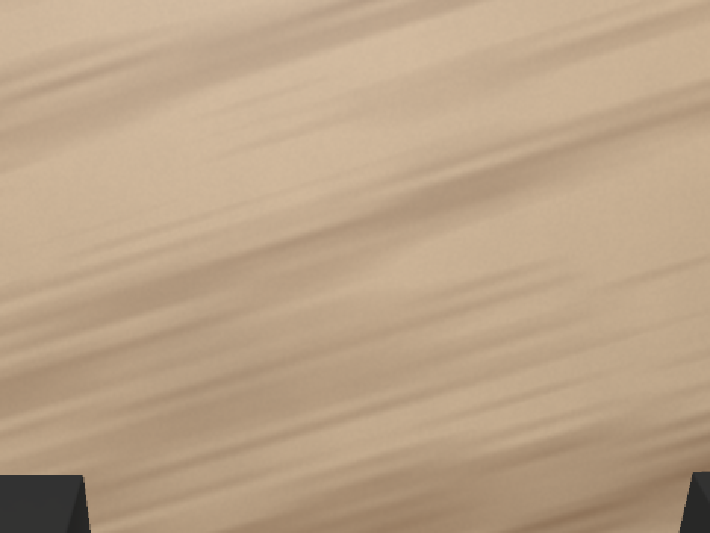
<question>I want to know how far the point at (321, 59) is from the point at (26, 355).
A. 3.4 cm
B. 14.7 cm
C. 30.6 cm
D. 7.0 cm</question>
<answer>D</answer>
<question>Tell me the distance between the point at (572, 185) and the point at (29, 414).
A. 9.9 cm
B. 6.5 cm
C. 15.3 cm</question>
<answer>A</answer>
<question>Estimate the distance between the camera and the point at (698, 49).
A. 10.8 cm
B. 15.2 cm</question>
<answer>B</answer>
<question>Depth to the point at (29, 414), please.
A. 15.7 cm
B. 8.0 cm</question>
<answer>A</answer>
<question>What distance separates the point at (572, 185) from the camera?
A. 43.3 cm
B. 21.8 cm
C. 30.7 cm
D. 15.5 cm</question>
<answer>D</answer>
